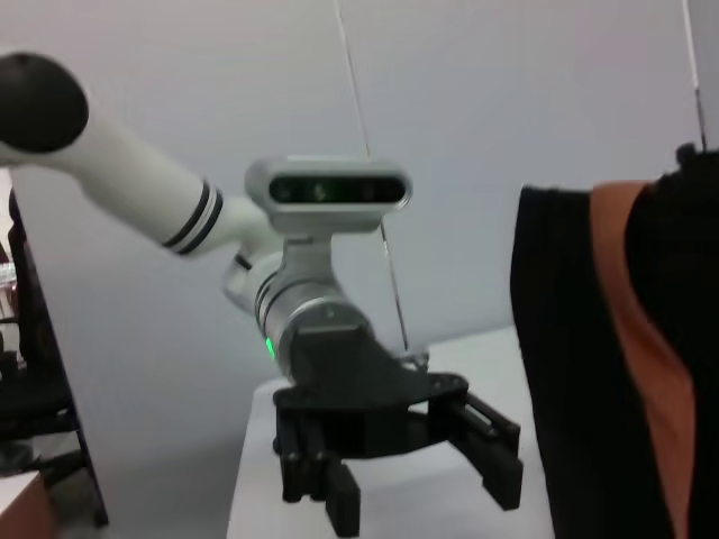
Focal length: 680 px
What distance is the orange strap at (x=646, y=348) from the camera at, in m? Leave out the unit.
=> 0.276
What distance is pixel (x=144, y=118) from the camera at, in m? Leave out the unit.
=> 0.793
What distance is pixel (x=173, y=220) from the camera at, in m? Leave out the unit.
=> 0.463
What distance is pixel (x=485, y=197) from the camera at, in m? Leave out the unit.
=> 0.840
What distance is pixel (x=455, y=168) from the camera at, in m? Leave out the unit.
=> 0.831
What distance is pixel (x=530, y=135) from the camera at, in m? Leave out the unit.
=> 0.835
